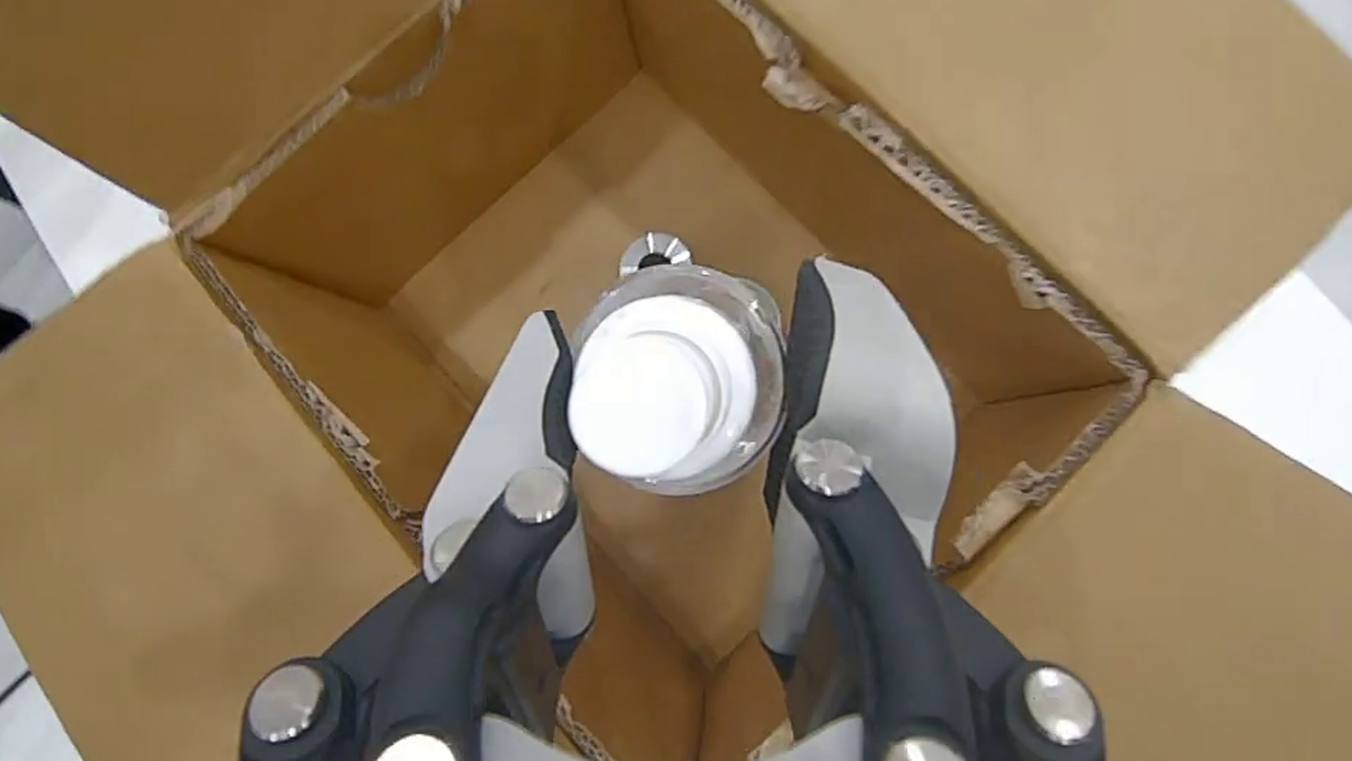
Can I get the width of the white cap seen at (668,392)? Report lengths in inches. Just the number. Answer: 1.0
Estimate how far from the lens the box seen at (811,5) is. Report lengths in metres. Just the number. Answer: 0.268
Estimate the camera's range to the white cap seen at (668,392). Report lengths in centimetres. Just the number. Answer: 9.1
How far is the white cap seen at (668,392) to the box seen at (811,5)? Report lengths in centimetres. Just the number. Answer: 22.0
